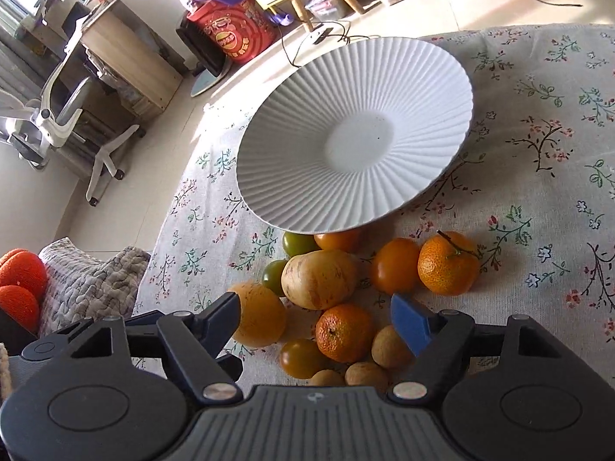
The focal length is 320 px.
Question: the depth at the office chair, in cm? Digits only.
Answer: 119.1

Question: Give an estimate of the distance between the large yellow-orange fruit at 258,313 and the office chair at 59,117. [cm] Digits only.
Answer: 170.1

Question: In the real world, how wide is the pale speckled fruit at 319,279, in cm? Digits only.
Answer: 4.9

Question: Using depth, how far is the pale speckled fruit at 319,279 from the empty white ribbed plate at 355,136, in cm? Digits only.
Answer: 14.5

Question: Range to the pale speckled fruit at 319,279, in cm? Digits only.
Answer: 18.9

